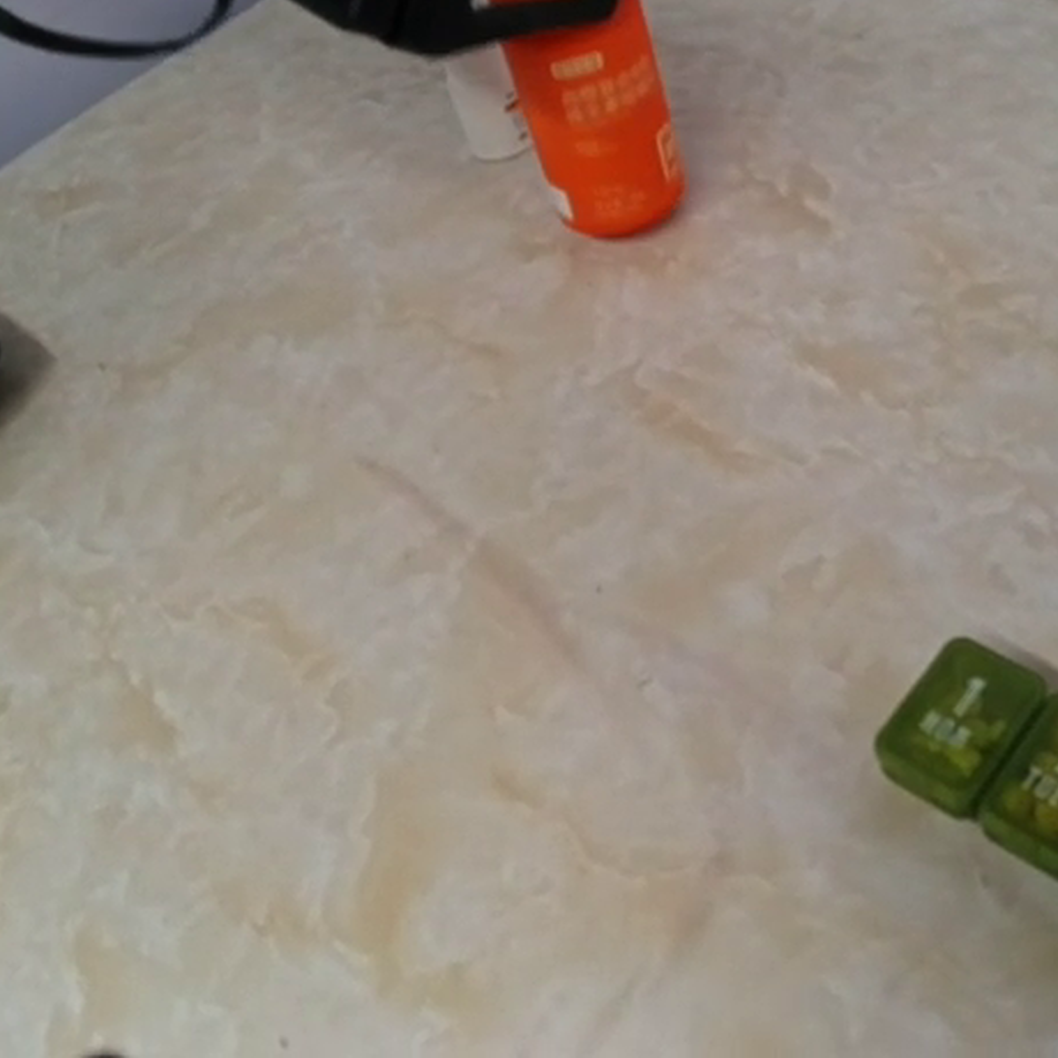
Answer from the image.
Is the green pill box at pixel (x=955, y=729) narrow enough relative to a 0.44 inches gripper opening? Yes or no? No
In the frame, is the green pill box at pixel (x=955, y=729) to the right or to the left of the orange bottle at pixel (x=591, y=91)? Right
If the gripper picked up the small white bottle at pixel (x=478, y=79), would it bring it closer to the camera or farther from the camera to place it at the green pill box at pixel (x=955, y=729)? Closer
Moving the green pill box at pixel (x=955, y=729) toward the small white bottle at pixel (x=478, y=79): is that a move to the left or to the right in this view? Left
